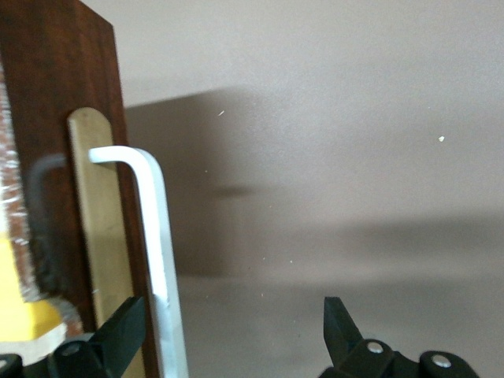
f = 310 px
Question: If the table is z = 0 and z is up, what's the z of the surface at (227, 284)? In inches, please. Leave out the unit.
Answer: 0.0

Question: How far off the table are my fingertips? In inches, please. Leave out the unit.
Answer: 4.9

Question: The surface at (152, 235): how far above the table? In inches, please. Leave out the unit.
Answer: 5.7

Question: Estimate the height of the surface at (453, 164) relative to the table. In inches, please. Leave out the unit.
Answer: 0.0

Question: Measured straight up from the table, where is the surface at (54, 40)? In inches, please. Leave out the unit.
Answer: 6.2

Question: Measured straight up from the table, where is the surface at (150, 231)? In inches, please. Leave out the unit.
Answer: 5.7

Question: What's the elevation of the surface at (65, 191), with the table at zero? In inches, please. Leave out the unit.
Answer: 6.4

